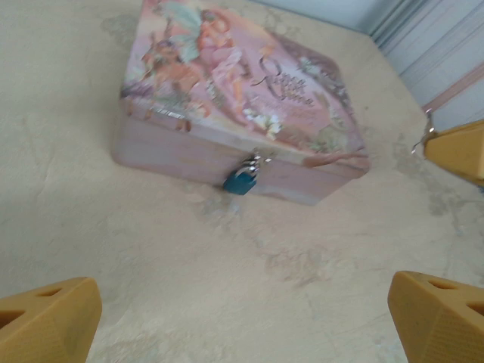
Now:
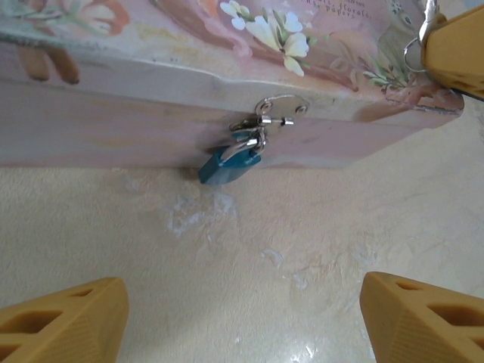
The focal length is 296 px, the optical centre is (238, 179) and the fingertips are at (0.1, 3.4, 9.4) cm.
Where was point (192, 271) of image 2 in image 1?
[211, 236]
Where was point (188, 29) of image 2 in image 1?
[229, 117]
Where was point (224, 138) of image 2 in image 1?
[238, 167]
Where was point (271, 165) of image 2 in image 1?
[264, 193]
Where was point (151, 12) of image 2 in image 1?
[217, 111]
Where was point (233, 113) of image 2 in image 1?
[243, 152]
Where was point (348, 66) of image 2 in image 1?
[299, 139]
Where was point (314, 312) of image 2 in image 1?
[279, 280]
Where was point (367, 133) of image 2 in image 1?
[315, 176]
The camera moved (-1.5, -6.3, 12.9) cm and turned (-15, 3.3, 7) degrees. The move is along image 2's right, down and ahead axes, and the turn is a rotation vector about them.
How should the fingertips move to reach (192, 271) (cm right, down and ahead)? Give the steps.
Match in image 1: (211, 236)
Lens distortion: small
Without the rotation = (211, 236) rotated by (15, -3.3, -7) degrees = (197, 162)
Shift in y = 162 − 271 = -109 px
Pixels from centre = 162 − 179 = -17 px
Depth = (focal length × move down − pixels from centre × move ahead) ÷ shift = (296 × (-6.3) − (-17) × 12.9) ÷ (-109) = (-1864.8 − (-219.3)) ÷ (-109) = -1645.5 ÷ (-109) = 15.1 cm
Right of the camera = (x − centre x) × depth ÷ focal length = (192 − 238) × 15.1 ÷ 296 = -2.3 cm
Down from the camera = (y − centre y) × depth ÷ focal length = (271 − 179) × 15.1 ÷ 296 = 4.7 cm
From the fingertips = (right, down, depth) − fingertips = (-2.3, 4.7, 15.1) − (0.1, 3.4, 9.4) = (-2.4, 1.3, 5.7) cm
Would closing now pinch that exact spot? no
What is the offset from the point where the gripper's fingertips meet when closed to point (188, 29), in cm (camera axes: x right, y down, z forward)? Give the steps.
Match in image 1: (229, 117)
Lens distortion: small
Without the rotation = (229, 117) rotated by (15, -3.3, -7) degrees = (197, 32)
Shift in x = 197 − 188 = 9 px, too small to triangulate
Depth by eye ≈ 9.1 cm
Right of the camera = (x − centre x) × depth ÷ focal length = (188 − 238) × 9.1 ÷ 296 = -1.5 cm
Down from the camera = (y − centre y) × depth ÷ focal length = (29 − 179) × 9.1 ÷ 296 = -4.6 cm
From the fingertips = (right, down, depth) − fingertips = (-1.5, -4.6, 9.1) − (0.1, 3.4, 9.4) = (-1.6, -8.0, -0.3) cm
Would closing now pinch that exact spot? no
